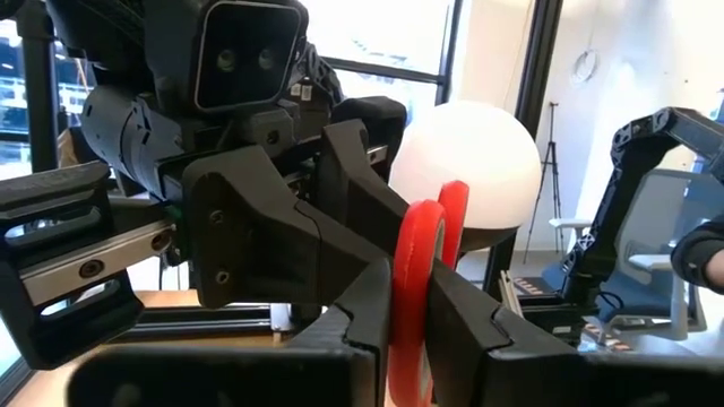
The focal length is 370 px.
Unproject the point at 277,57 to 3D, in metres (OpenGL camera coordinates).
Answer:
(-0.036, 0.062, -0.150)

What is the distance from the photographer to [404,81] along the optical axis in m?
3.28

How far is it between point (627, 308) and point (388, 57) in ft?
8.53

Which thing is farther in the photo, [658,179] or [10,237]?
[658,179]

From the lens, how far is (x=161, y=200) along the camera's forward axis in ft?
0.48

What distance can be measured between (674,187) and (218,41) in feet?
7.70

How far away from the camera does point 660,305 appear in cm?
159.7

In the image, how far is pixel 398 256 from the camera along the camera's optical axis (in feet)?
0.30

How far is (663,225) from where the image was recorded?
1.82 metres

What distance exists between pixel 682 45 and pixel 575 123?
860mm

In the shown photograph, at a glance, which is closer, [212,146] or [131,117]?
[212,146]

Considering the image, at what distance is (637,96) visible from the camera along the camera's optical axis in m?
2.94

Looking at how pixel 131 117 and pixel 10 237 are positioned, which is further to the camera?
pixel 131 117

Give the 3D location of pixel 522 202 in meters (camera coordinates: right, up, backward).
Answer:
(0.192, 0.005, -0.448)

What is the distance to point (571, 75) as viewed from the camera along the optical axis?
3120 mm

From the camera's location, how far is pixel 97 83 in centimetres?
17.7

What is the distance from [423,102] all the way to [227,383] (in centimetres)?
345.7

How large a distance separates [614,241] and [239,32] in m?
0.84

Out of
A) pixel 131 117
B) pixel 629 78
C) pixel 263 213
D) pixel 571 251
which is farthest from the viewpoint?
pixel 629 78

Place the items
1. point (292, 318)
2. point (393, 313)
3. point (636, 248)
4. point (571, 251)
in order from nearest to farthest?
point (393, 313) → point (292, 318) → point (571, 251) → point (636, 248)

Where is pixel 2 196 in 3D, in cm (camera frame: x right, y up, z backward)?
(-8.9, 0.3, -8.9)

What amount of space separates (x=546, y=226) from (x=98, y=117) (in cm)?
387.5

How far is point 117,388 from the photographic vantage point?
0.118ft
